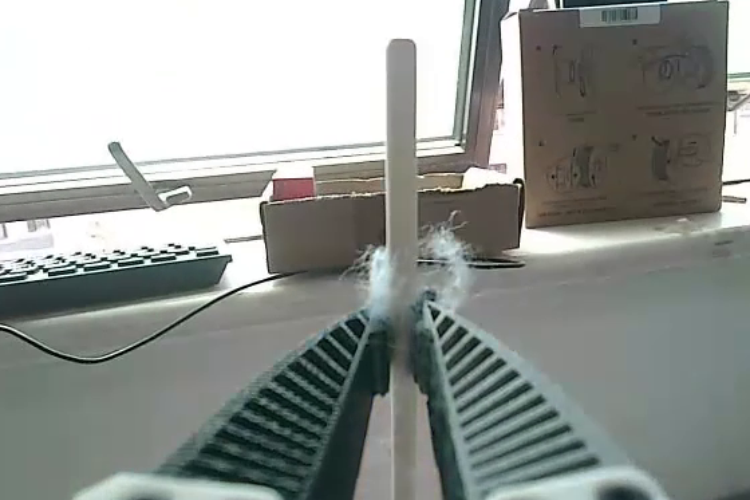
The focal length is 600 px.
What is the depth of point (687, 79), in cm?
52.7
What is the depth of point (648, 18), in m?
0.512
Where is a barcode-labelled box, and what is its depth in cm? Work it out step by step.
Position in the image: (614, 121)
Opposite edges: (623, 4), (630, 219)
Apparent span = sqrt((630 - 623)**2 + (219 - 4)**2) = 215 px
Physical span ~ 18.5 cm
Depth = focal length * physical span / apparent span = 600 * 18.5 / 215 = 51.6 cm
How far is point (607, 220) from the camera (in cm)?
54.7
